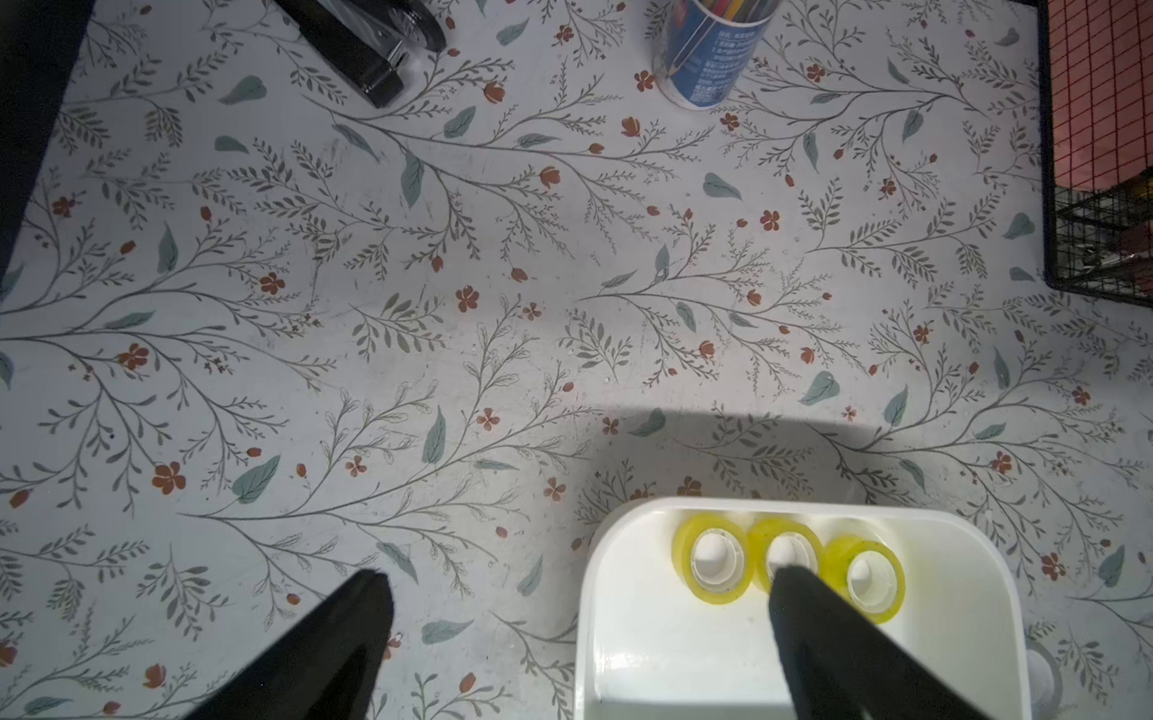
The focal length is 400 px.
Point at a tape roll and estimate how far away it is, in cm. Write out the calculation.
Position in the image: (710, 543)
Endpoints: (674, 566), (749, 552)
Size in pixels = sqrt((749 - 674)^2 + (566 - 552)^2) = 76 px
Actual size: about 5.1 cm
Depth = focal length * actual size / size in pixels = 400 * 5.1 / 76 = 26.8 cm
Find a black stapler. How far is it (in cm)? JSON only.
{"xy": [362, 33], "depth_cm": 27.5}
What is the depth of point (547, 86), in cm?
31.0
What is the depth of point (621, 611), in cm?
26.2
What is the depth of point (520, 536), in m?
0.265
